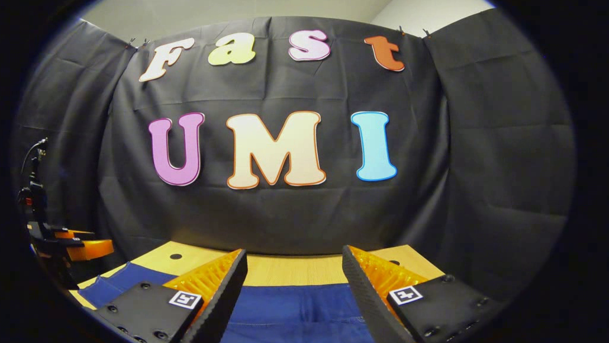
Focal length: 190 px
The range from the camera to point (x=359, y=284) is 0.097 metres.
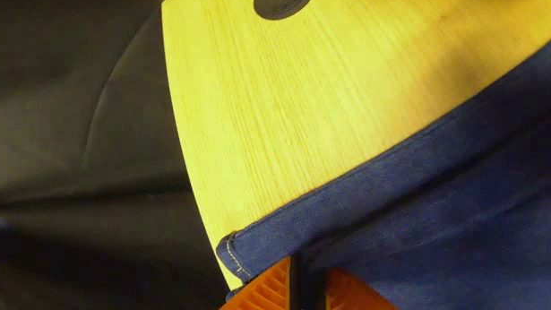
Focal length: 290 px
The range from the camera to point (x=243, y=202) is 0.153 metres.
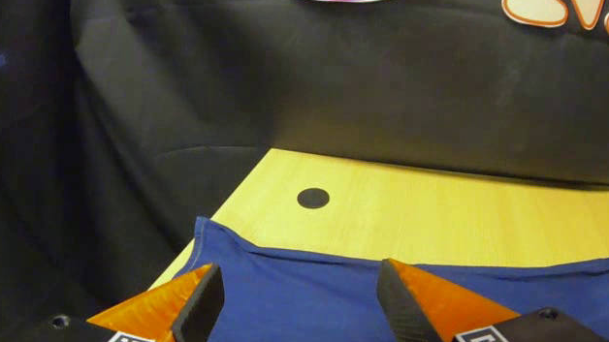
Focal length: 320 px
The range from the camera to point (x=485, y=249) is 0.375 metres.
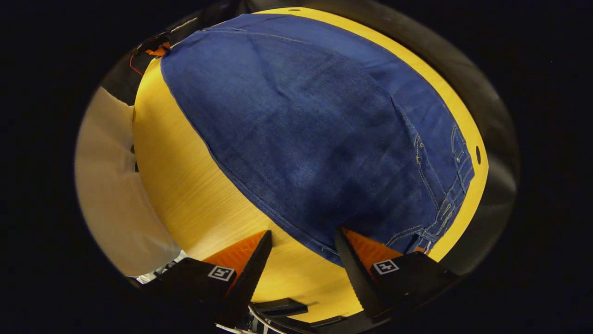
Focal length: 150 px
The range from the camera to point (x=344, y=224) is 0.134 metres.
